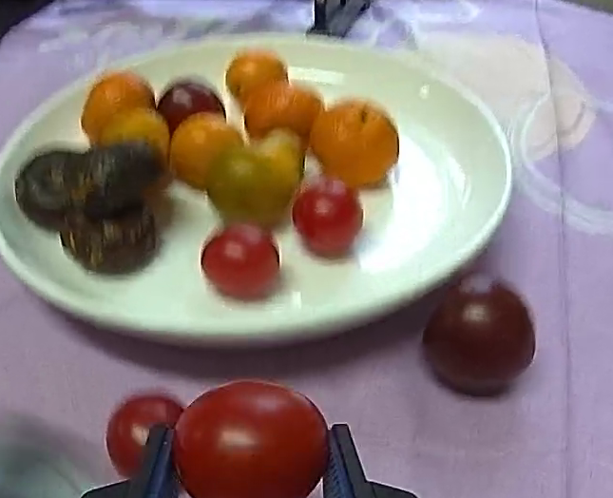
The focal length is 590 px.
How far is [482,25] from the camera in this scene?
443 millimetres

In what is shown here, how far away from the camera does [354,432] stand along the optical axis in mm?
199

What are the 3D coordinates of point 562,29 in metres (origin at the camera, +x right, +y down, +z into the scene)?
(0.219, -0.187, 0.440)

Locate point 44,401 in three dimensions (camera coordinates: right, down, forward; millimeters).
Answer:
(-101, 58, 205)

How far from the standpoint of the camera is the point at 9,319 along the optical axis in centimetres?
23.5

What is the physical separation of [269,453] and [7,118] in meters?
0.36

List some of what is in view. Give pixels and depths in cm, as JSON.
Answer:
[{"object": "red tomato", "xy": [249, 450], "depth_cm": 10.2}, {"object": "plate", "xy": [456, 180], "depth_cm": 28.6}]

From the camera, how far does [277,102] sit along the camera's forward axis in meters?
0.30

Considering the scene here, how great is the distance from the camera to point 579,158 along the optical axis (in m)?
0.31

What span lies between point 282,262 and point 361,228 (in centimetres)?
3.7

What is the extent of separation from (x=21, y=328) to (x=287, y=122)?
0.536 feet

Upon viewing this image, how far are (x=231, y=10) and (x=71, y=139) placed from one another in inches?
9.40

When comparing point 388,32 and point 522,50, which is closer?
point 522,50

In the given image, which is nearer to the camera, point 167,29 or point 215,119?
point 215,119

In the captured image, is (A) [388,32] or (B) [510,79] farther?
(A) [388,32]

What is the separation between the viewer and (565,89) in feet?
1.19

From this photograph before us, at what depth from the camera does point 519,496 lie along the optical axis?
177 millimetres

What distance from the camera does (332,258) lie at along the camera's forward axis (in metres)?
0.25
